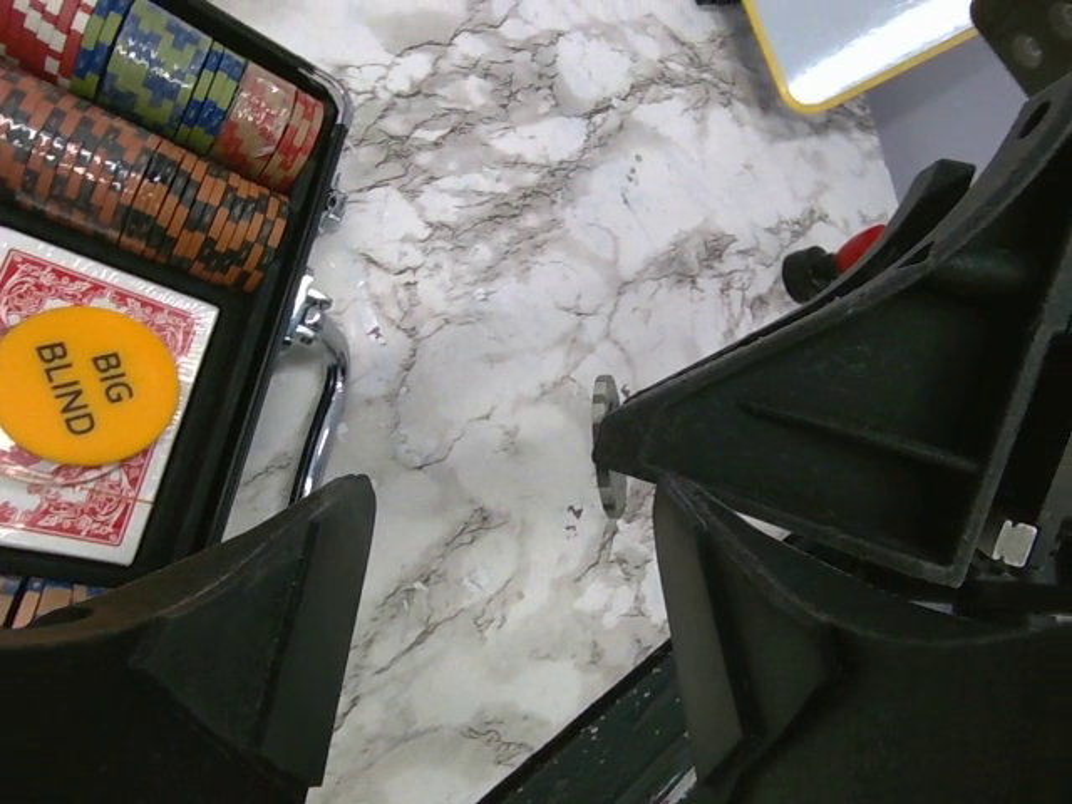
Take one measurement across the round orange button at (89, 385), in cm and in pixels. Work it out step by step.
Real size ≈ 4.8 cm
Opposite edges: (89, 307), (89, 464)
Apparent size = 464 − 307 = 157 px
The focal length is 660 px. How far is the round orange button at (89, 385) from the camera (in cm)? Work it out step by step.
Distance = focal length × real size ÷ apparent size = 660 × 4.8 ÷ 157 = 20.2 cm
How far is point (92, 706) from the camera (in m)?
0.055
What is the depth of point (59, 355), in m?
0.192
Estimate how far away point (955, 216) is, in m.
0.134
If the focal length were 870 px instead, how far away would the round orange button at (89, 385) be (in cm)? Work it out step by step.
Distance = focal length × real size ÷ apparent size = 870 × 4.8 ÷ 157 = 26.6 cm
